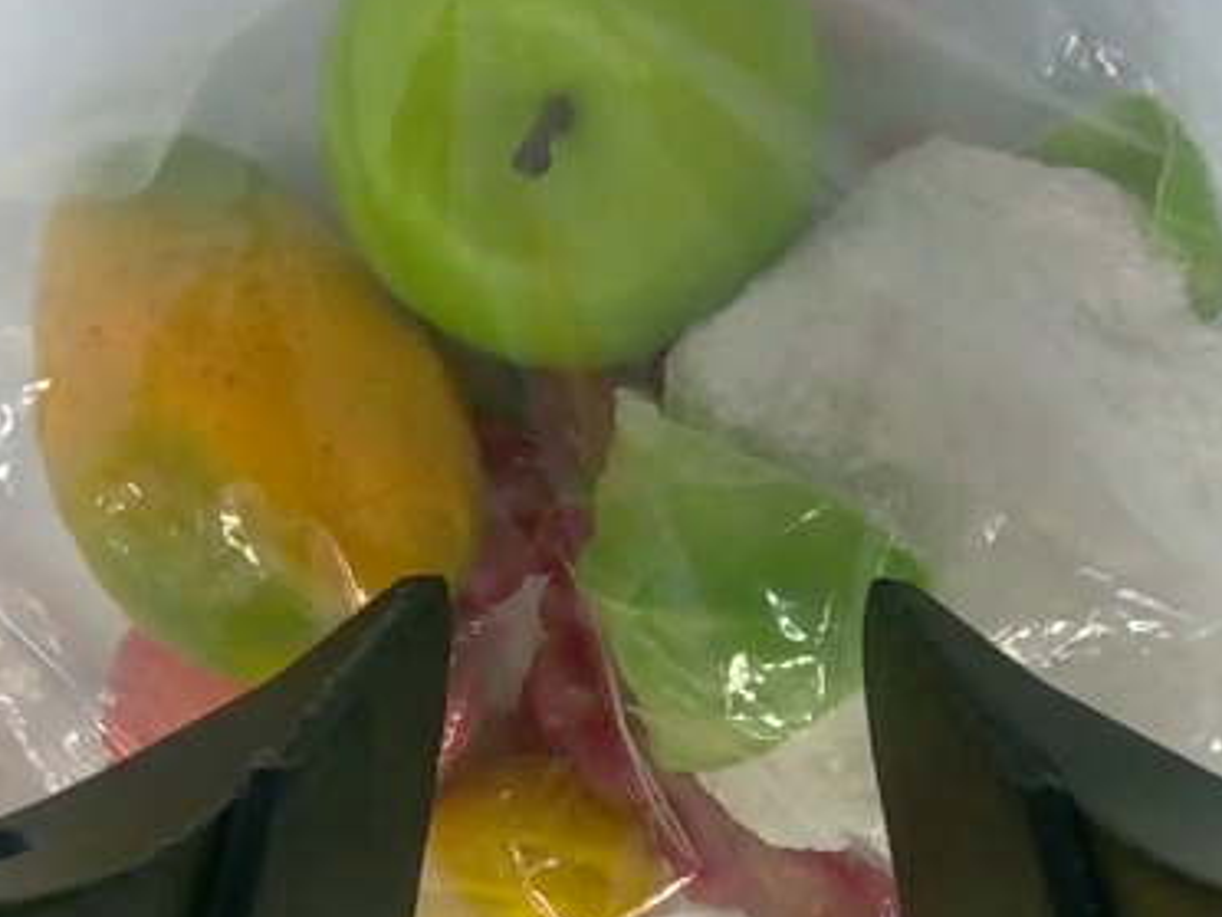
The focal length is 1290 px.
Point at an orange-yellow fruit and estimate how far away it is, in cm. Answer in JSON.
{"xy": [254, 432], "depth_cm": 18.5}
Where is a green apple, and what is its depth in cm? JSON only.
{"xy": [576, 87], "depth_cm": 17.1}
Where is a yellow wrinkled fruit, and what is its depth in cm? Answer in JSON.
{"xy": [540, 872], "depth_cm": 23.3}
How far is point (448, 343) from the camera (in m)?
0.200
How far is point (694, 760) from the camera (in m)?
0.184
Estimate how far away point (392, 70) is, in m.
0.174
